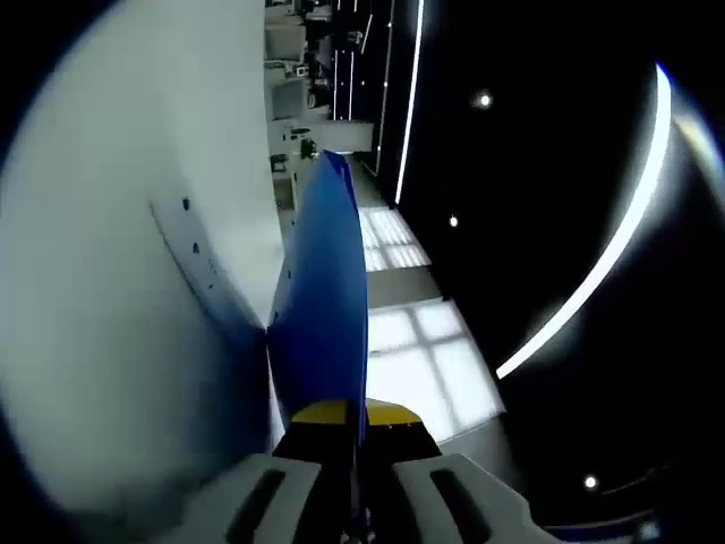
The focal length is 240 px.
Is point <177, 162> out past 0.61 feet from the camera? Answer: no
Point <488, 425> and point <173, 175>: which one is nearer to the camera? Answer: I'd say point <173, 175>.
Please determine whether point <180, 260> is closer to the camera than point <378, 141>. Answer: yes
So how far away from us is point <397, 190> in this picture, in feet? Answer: Estimated at 13.5 feet.
